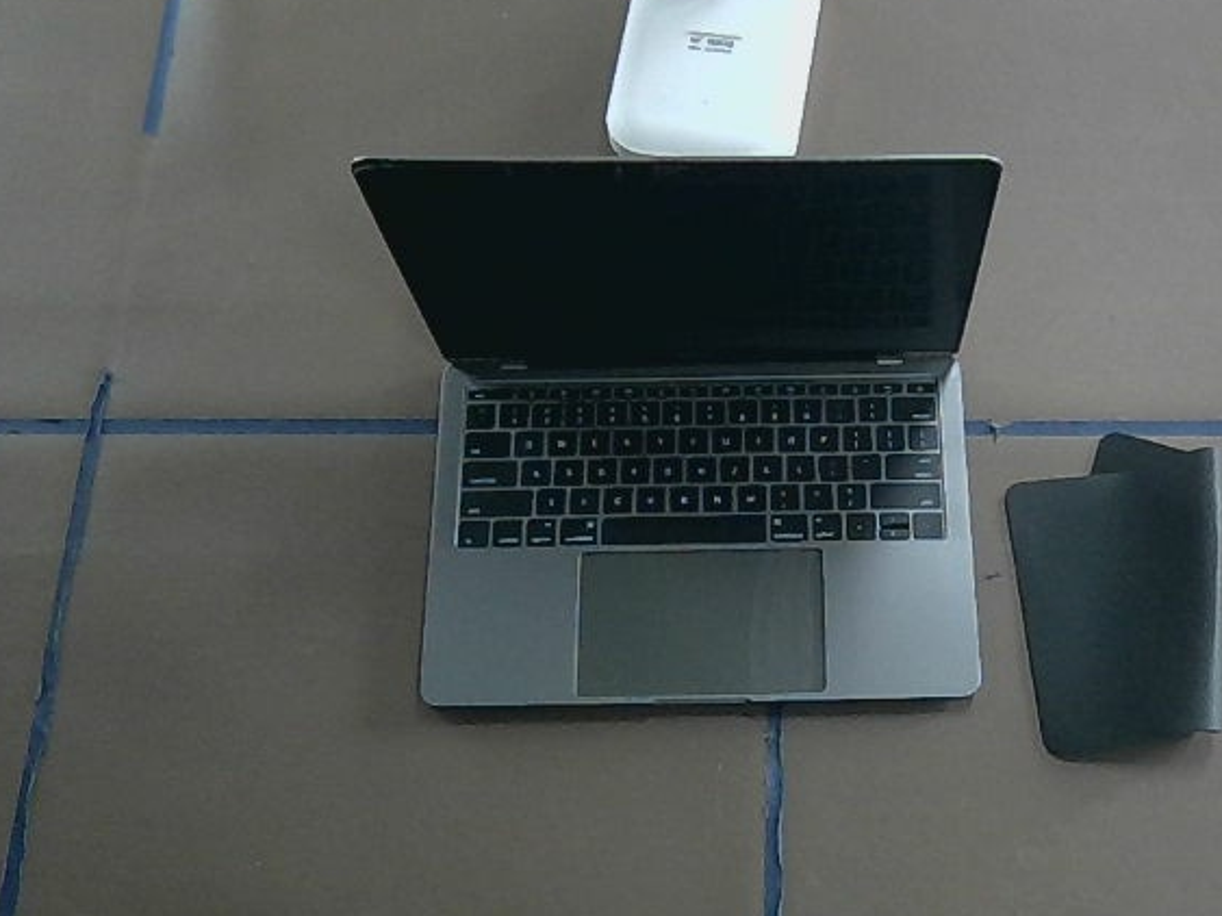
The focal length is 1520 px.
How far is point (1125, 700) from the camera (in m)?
0.828
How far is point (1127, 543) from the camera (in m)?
0.864
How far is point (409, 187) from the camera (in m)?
0.942
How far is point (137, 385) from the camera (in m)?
0.900
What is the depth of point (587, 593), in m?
0.851
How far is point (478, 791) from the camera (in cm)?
82.0
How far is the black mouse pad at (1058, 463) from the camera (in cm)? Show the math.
Actual size ~ 7.1 cm
Opposite edges: (1006, 491), (1110, 435)
Size in the image = sqrt((1110 - 1006)**2 + (491 - 435)**2) = 118 px
Depth = focal length * actual size / size in the image = 1520 * 7.1 / 118 = 91.5 cm
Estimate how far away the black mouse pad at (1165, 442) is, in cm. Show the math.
Actual size ~ 6.4 cm
Opposite edges: (1110, 435), (1220, 448)
Size in the image = sqrt((1220 - 1110)**2 + (448 - 435)**2) = 111 px
Depth = focal length * actual size / size in the image = 1520 * 6.4 / 111 = 87.6 cm
